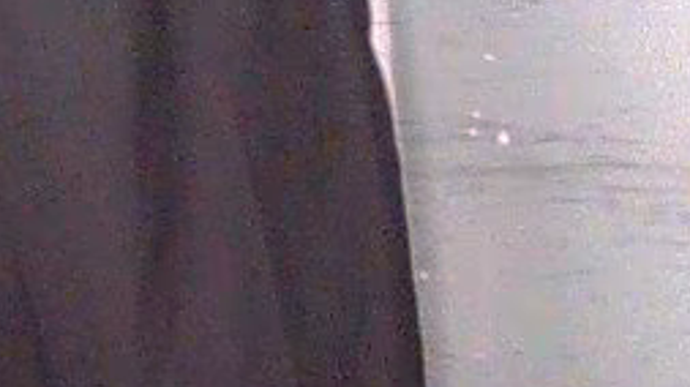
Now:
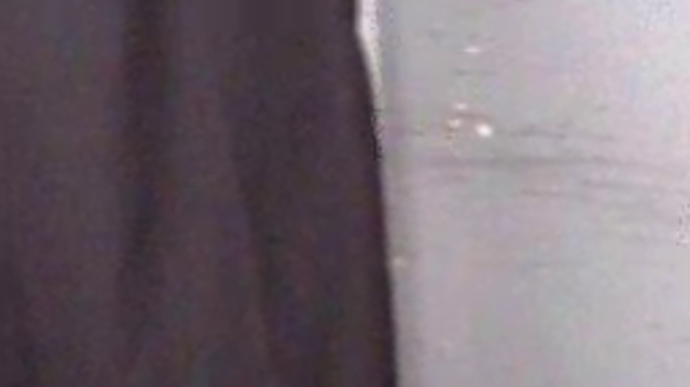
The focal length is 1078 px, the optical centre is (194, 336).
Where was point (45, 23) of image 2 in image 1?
[52, 47]
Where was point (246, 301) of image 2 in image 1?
[267, 318]
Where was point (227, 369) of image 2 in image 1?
out of view
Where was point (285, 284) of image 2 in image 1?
[305, 300]
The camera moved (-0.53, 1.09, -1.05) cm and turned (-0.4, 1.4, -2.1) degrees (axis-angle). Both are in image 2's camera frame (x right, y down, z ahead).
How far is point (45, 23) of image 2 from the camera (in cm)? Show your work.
In image 1: (52, 47)
Lens distortion: small
With the camera's turn undone = (52, 47) rotated by (0.4, -1.4, 2.1) degrees = (36, 32)
Parallax in x = 36 - 45 = -9 px, too small to triangulate
Depth by eye ≈ 80.3 cm
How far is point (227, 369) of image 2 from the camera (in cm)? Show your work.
In image 1: out of view, so can't triangulate
Depth by eye ≈ 93.2 cm
